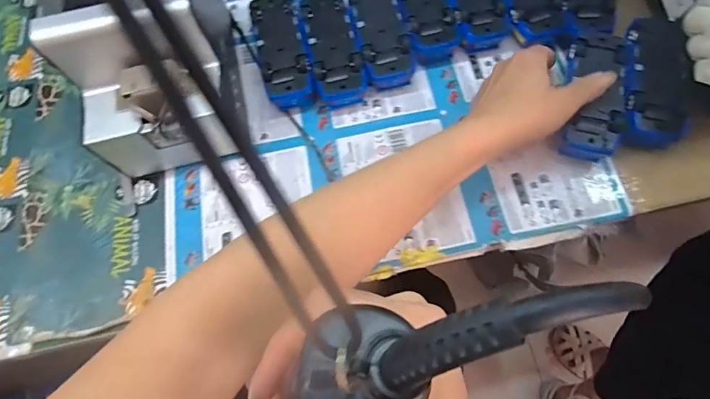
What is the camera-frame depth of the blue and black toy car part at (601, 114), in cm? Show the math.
Opposite edges: (607, 34), (591, 161)
Physical size across the view ≈ 12.4 cm
Size in pixels = √((607 - 591)² + (161 - 34)²) = 128 px
Focal length ≈ 440 px
Depth = focal length · physical size / size in pixels = 440 · 12.4 / 128 = 42.6 cm
